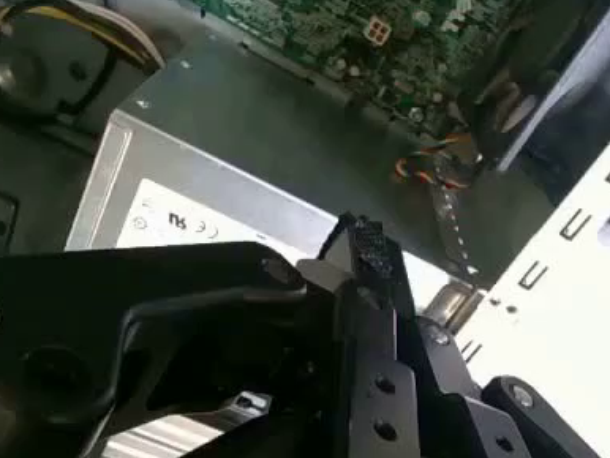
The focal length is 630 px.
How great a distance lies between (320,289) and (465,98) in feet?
0.601

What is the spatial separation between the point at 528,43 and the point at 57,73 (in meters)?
0.252

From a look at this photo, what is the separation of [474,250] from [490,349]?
4.3 cm

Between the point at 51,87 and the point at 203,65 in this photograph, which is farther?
the point at 51,87

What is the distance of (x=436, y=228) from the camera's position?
0.258m

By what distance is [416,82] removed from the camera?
33.9 cm

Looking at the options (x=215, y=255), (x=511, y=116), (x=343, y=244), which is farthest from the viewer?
(x=511, y=116)

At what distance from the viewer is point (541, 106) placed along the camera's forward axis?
197mm

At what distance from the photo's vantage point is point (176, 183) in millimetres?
218

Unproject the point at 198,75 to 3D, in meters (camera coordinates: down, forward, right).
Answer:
(-0.064, 0.273, -0.044)

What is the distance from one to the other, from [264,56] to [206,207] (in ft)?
0.488

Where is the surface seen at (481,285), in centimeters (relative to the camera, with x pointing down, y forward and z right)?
(2.0, 22.1, 6.4)

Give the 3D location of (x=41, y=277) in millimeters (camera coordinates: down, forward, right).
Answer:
(6, 84, -35)

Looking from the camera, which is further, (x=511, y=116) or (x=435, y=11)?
(x=435, y=11)

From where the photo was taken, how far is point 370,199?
0.250m

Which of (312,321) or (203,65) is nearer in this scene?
(312,321)

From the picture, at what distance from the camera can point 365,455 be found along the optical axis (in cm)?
7.3

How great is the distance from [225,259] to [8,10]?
0.905 ft

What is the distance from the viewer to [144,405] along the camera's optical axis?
92 mm

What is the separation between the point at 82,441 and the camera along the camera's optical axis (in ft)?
0.223

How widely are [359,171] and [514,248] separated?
8.3cm

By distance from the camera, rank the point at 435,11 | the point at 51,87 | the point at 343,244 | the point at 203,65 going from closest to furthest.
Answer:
the point at 343,244
the point at 203,65
the point at 435,11
the point at 51,87

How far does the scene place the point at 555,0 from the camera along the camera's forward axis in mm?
236
